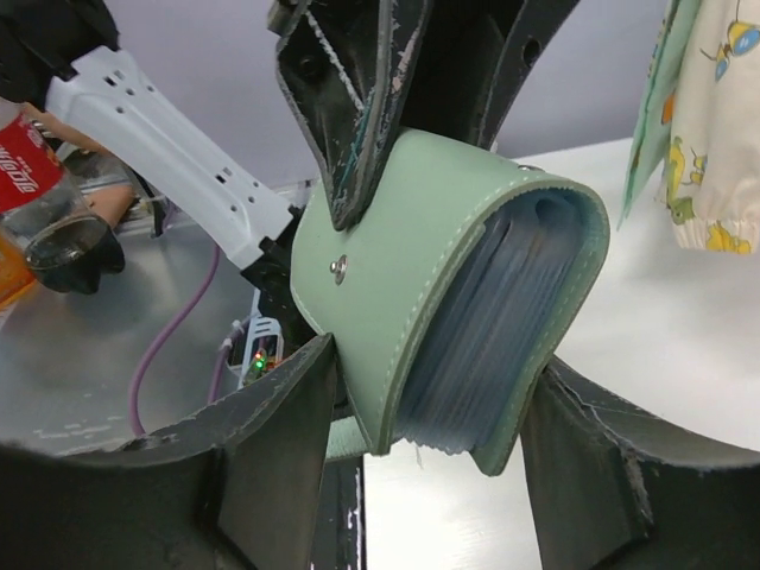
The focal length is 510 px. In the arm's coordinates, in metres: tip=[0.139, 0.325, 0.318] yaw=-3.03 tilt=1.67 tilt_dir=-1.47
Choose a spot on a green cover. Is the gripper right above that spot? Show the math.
Green cover: pixel (450, 183)
Going straight down, the gripper lands at: (422, 344)
Offset right in the picture ≈ 0.014 m
Offset up in the picture ≈ -0.002 m
Picture right, in the arm's axes = (cos(yaw), sin(yaw)) = (cos(-3.03), sin(-3.03)) = (-0.994, -0.111)
Picture up, in the arm's axes = (-sin(yaw), cos(yaw)) = (0.111, -0.994)
Move = offset right · picture right + offset up · picture up = 0.014 · (-0.994, -0.111) + (-0.002) · (0.111, -0.994) = (-0.014, 0.000) m
New position = tip + move = (0.139, 0.325) + (-0.014, 0.000) = (0.125, 0.325) m
Distance to move = √((-0.014)² + 0.000²) = 0.014 m
Lined up (within 0.02 m)? 0.014 < 0.02, so yes
